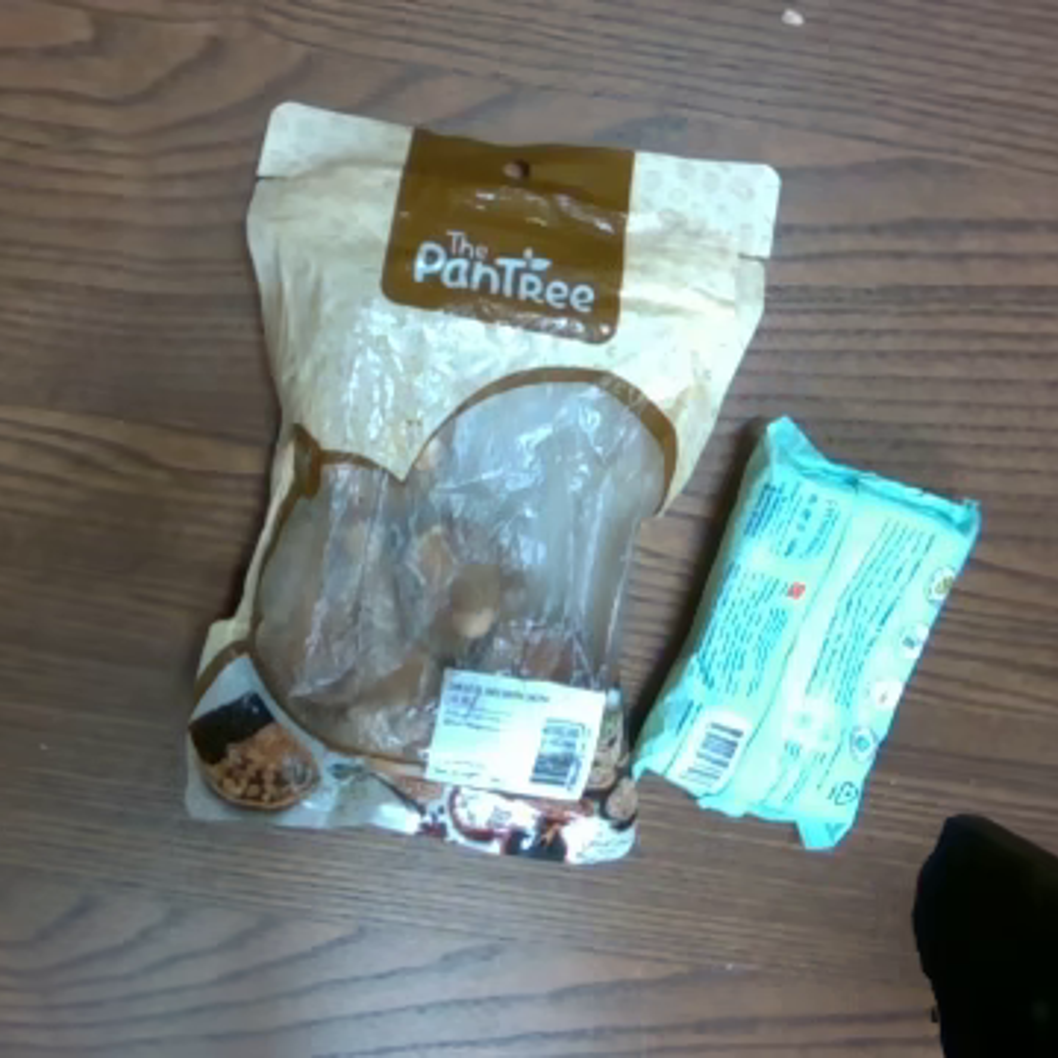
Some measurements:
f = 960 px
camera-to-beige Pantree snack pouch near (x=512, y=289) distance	28.0 centimeters
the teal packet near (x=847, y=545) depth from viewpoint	29.2 centimeters
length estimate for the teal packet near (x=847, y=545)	11.8 centimeters
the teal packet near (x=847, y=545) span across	7.2 centimeters
